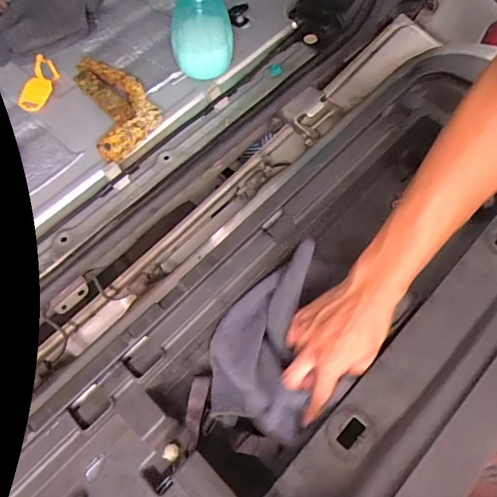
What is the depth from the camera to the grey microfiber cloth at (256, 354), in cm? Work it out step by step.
Edges: (301, 242), (291, 443)
True size parallel to the image plane ≈ 22.4 cm
Size in pixels = √((301 - 291)² + (443 - 242)²) = 201 px
Focal length ≈ 430 px
Depth = focal length × true size / size in pixels = 430 × 22.4 / 201 = 47.9 cm
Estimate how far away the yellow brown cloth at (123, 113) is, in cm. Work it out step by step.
Edges: (84, 59), (119, 164)
True size parallel to the image plane ≈ 15.8 cm
Size in pixels = √((119 - 84)² + (164 - 59)²) = 111 px
Depth = focal length × true size / size in pixels = 430 × 15.8 / 111 = 61.2 cm
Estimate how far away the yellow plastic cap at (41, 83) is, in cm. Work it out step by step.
Edges: (50, 59), (28, 112)
True size parallel to the image plane ≈ 8.6 cm
Size in pixels = √((50 - 28)² + (112 - 59)²) = 57 px
Depth = focal length × true size / size in pixels = 430 × 8.6 / 57 = 64.9 cm
